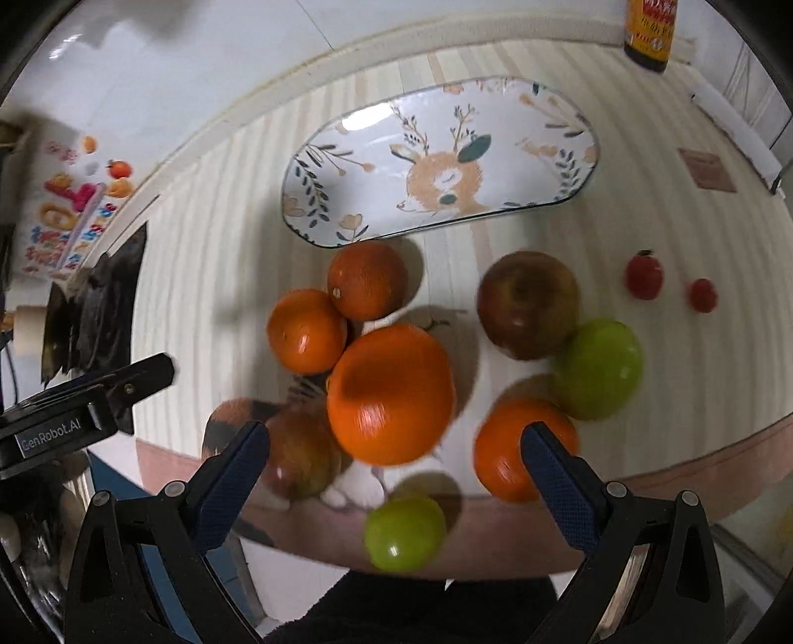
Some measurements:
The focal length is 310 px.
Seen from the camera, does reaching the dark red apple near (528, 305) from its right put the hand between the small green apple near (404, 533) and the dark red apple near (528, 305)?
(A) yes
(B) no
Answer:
(B)
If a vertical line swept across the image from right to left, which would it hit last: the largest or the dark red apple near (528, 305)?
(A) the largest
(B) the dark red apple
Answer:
(A)
